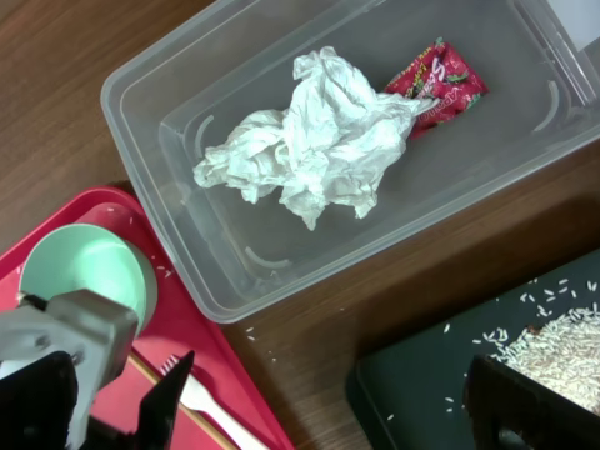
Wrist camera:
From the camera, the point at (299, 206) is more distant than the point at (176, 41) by 6.0 centimetres.
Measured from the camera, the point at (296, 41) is 34.2 centimetres away.
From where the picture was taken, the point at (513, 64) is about 32.4 centimetres away.
